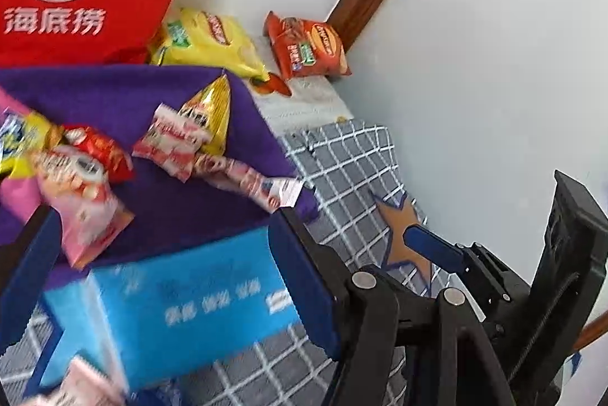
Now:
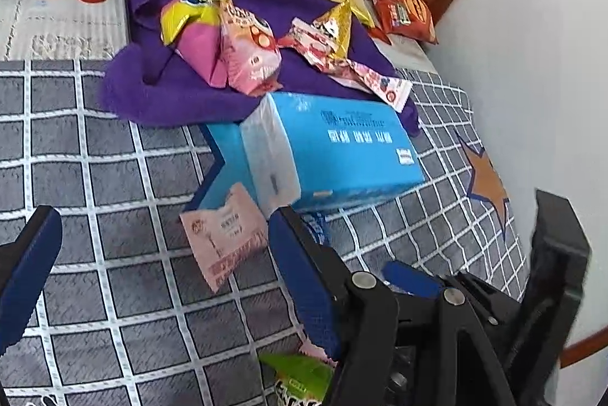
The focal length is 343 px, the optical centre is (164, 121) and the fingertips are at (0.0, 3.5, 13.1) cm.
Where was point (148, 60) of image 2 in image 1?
out of view
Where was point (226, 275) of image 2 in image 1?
out of view
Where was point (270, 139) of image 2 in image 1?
[98, 325]
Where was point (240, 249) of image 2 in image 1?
out of view
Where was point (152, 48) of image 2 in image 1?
out of view
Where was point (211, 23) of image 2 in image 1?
[27, 176]
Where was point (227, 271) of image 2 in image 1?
out of view
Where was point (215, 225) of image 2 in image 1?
out of view
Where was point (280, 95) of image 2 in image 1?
[106, 274]
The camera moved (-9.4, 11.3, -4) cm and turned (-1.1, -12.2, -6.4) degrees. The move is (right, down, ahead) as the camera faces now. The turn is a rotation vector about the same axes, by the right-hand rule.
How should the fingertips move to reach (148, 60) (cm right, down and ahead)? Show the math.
Match in image 1: out of view, so can't triangulate
Depth ≈ 29.7 cm
Right of the camera = (x - centre x) * depth / focal length = (148 - 164) * 29.7 / 343 = -1.4 cm
Down from the camera = (y - centre y) * depth / focal length = (60 - 121) * 29.7 / 343 = -5.3 cm
From the fingertips = (right, down, depth) - fingertips = (-1.4, -5.3, 29.7) - (0.0, 3.5, 13.1) = (-1.4, -8.8, 16.6) cm
Is that point where the fingertips would close? no
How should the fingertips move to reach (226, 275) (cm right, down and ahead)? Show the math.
Match in image 1: out of view, so can't triangulate
Depth ≈ 20.1 cm
Right of the camera ≈ 4.0 cm
Down from the camera ≈ 9.8 cm
From the fingertips = (right, down, depth) - fingertips = (4.0, 9.8, 20.1) - (0.0, 3.5, 13.1) = (4.0, 6.3, 7.0) cm
Is that point where the fingertips would close? no
